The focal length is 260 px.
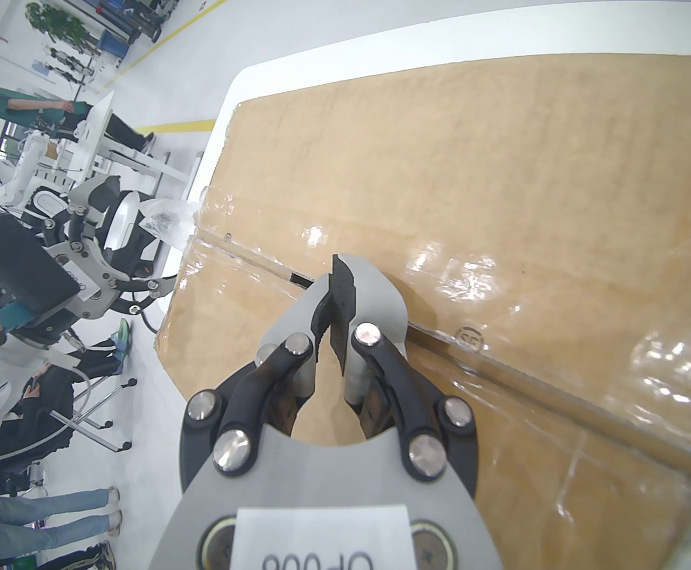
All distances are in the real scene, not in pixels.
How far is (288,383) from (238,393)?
0.050 feet

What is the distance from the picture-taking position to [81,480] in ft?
7.295

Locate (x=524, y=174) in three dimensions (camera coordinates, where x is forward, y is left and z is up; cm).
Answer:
(9.0, -6.8, 3.6)

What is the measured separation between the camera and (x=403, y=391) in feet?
0.225

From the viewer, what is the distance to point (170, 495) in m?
1.437

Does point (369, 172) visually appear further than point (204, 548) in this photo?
Yes

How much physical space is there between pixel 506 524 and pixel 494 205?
109 millimetres

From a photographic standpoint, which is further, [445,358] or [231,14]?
[231,14]

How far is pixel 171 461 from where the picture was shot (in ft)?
4.874

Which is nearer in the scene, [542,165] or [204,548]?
[204,548]

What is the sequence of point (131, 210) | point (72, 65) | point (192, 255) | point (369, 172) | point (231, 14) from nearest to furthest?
1. point (369, 172)
2. point (192, 255)
3. point (131, 210)
4. point (231, 14)
5. point (72, 65)

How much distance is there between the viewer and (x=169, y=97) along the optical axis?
94.76 inches

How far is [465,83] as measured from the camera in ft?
0.353

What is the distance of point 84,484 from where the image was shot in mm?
2186

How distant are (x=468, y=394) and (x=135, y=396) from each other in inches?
98.77

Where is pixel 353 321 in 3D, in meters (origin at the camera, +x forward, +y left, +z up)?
(0.089, -0.005, -0.016)

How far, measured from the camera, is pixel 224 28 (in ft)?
6.732

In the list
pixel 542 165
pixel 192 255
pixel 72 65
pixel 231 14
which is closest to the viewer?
pixel 542 165

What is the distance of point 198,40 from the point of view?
2.305 m

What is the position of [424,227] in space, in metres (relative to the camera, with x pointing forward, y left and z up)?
(0.110, -0.037, 0.020)

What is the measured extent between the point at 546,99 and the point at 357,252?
0.096m

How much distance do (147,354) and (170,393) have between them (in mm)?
435

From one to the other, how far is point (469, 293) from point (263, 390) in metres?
0.078
